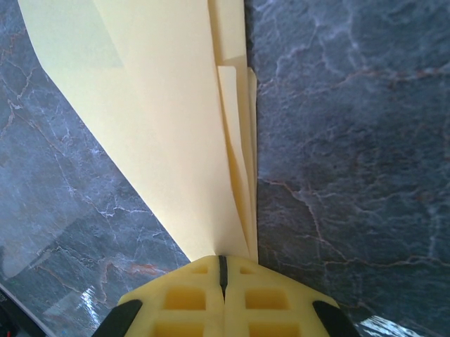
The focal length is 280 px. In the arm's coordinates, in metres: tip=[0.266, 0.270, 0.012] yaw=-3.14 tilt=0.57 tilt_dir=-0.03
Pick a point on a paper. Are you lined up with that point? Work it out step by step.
Paper: pixel (125, 61)
Going straight down, the gripper lands at: (229, 268)
Gap right in the picture ≈ -0.037 m
Gap up in the picture ≈ 0.065 m
Picture right, in the arm's axes = (cos(yaw), sin(yaw)) = (cos(-3.14), sin(-3.14)) = (-1.000, -0.002)
Picture up, in the arm's axes = (-sin(yaw), cos(yaw)) = (0.002, -1.000)
Move = gap right × picture right + gap up × picture up = -0.037 × (-1.000, -0.002) + 0.065 × (0.002, -1.000) = (0.037, -0.065) m
Target = tip + move = (0.266, 0.270) + (0.037, -0.065) = (0.303, 0.205) m
Length of the move = √(0.037² + (-0.065)²) = 0.075 m
Lined up (within 0.02 m)? 0.075 ≥ 0.02, so no
